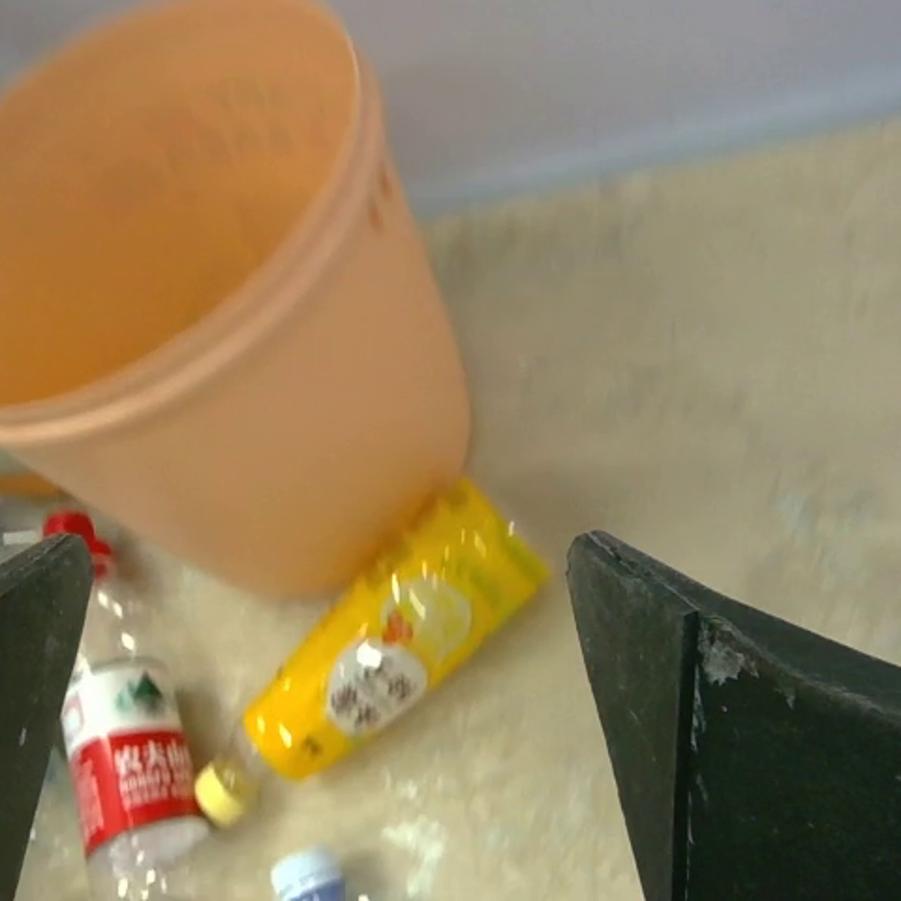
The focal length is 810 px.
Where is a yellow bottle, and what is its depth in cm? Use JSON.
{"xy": [462, 573], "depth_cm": 38.6}
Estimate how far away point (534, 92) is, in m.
0.538
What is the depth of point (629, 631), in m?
0.120
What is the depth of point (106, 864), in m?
0.394
